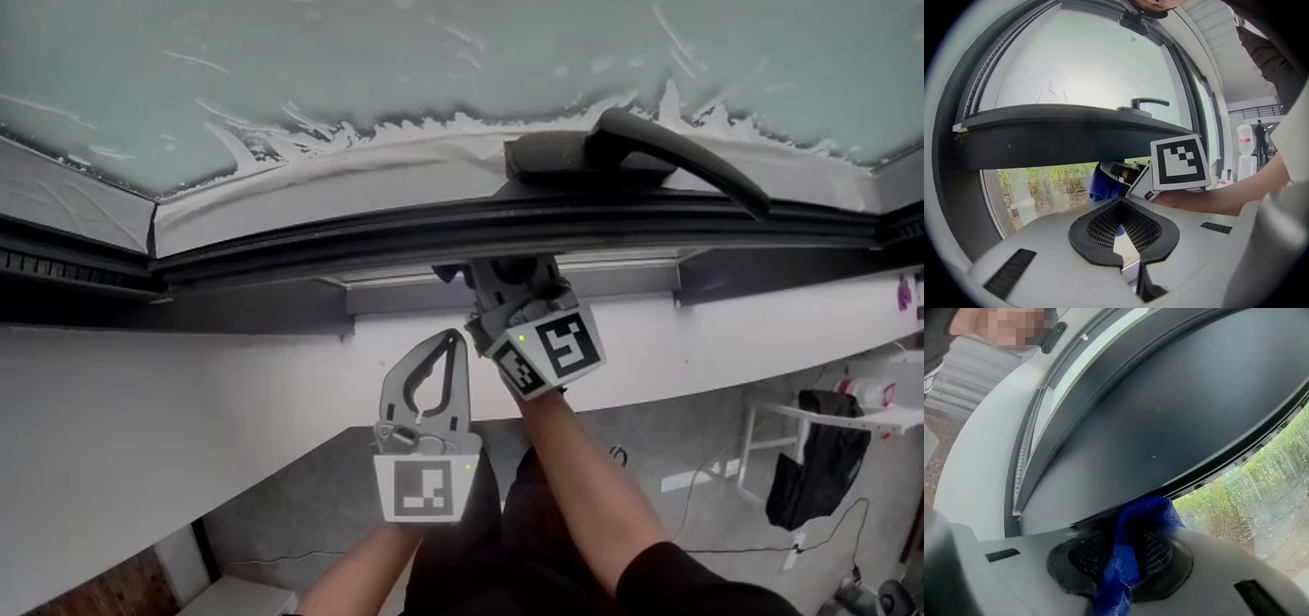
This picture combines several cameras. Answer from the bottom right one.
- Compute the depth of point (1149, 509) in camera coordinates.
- 0.091 m
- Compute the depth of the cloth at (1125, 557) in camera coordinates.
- 0.087 m
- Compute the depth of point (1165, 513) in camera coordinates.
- 0.086 m
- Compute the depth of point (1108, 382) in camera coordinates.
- 0.073 m
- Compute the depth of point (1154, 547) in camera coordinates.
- 0.066 m
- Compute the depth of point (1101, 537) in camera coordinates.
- 0.078 m
